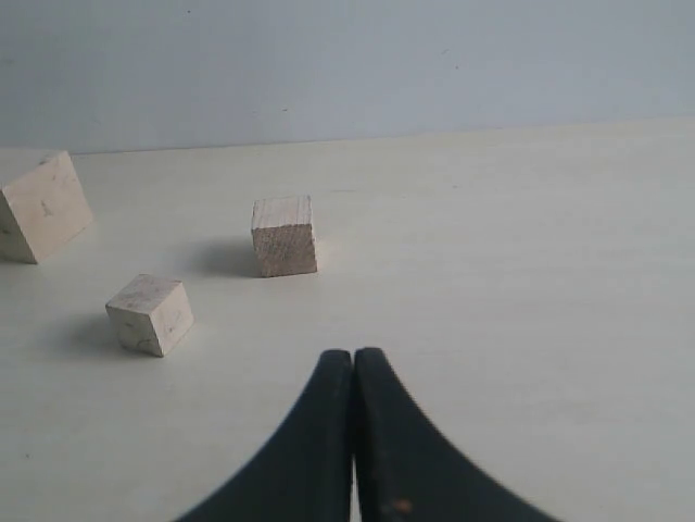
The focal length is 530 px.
Comparing how far the spot at pixel [58, 53] and the spot at pixel [493, 198] are from the camera, the nearer is the spot at pixel [493, 198].
Comparing how far the spot at pixel [361, 127] and the spot at pixel [277, 397] are from the camera, the nearer is the spot at pixel [277, 397].
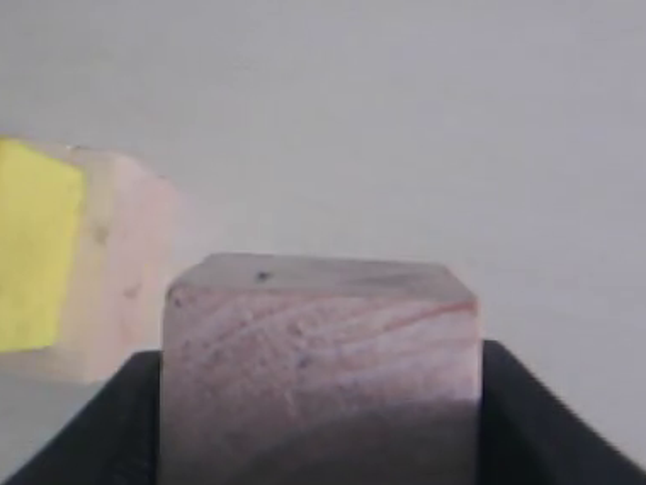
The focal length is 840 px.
Comparing how far the spot at pixel [92, 179] and the spot at pixel [383, 94] are from the camera, the nearer is the spot at pixel [92, 179].
Comparing how far the spot at pixel [221, 201] and the spot at pixel [104, 271] are from the camera, the nearer is the spot at pixel [104, 271].
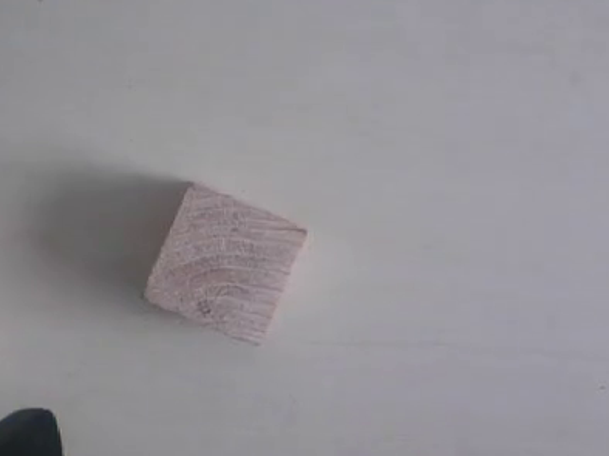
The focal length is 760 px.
Comparing how far the spot at pixel [47, 85] and the spot at pixel [186, 217] are from the camera, the nearer is the spot at pixel [186, 217].
